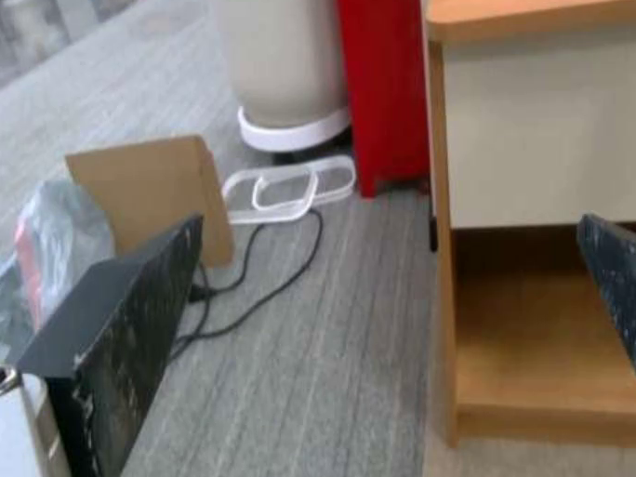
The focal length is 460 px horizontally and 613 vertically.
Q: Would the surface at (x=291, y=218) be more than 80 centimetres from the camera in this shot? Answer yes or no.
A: Yes.
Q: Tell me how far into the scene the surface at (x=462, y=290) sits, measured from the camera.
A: ~68.1 centimetres.
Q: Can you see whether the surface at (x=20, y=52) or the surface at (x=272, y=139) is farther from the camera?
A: The surface at (x=20, y=52).
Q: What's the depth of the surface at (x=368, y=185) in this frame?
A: ~102.1 centimetres.
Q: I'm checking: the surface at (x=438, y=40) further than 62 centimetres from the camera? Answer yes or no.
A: No.
